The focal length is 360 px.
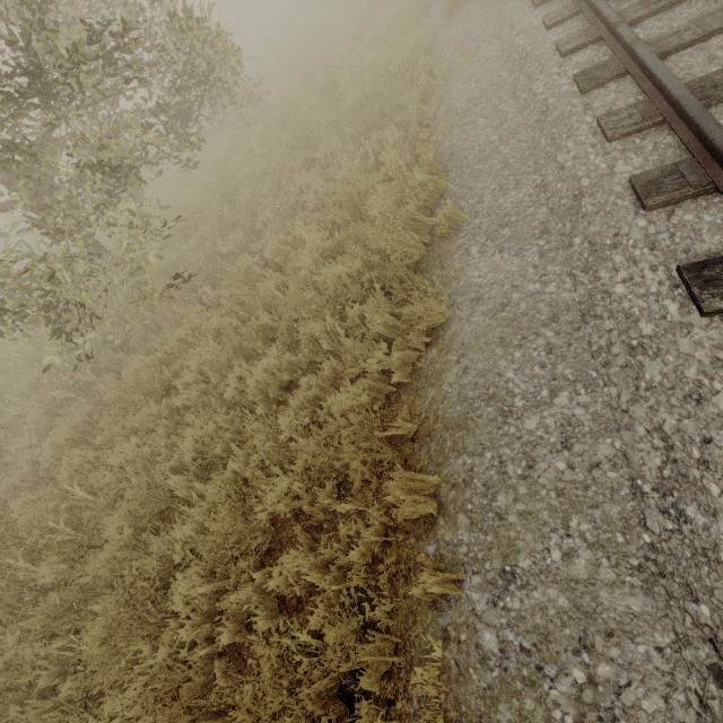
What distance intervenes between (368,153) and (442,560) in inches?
257

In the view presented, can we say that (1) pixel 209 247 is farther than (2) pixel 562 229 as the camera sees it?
Yes

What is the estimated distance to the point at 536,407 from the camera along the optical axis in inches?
97.0

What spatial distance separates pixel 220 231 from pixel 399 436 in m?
6.44

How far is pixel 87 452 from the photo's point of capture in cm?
539

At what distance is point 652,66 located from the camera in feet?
10.6

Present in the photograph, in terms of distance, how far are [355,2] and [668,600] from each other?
63.7 ft

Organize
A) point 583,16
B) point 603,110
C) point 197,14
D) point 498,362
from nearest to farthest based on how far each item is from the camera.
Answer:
point 498,362
point 603,110
point 583,16
point 197,14

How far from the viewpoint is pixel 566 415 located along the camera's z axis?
7.69 ft

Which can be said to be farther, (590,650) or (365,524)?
(365,524)

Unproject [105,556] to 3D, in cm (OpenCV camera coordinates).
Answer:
(-252, 192, 356)

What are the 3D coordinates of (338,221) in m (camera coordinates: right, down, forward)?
(-0.36, -2.18, 5.65)

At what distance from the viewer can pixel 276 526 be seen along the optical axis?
139 inches

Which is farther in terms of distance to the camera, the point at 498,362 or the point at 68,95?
the point at 68,95

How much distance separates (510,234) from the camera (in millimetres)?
3441

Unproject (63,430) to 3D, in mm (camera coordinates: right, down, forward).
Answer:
(-4400, 1027, 5344)

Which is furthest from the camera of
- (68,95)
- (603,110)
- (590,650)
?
(68,95)

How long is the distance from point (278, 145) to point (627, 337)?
8213mm

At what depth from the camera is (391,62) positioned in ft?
25.5

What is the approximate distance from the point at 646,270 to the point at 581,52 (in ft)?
11.9

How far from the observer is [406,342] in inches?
145

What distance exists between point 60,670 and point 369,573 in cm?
348

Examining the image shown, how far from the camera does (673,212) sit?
2.61m
